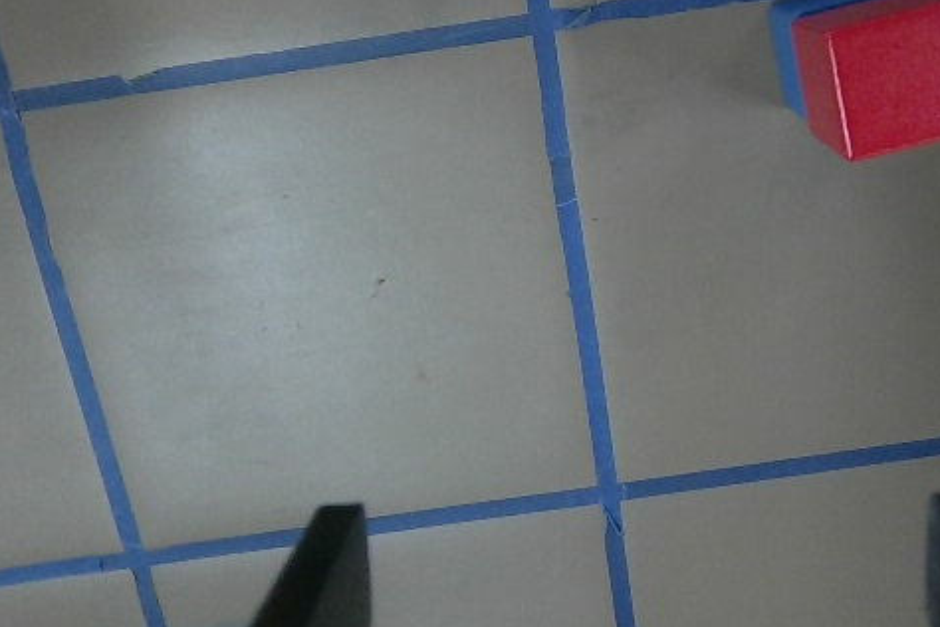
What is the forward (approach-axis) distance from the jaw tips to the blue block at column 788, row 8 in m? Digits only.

0.231

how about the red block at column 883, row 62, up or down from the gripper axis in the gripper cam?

up

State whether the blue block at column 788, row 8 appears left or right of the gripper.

right

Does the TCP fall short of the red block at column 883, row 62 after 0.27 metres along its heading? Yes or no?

No.

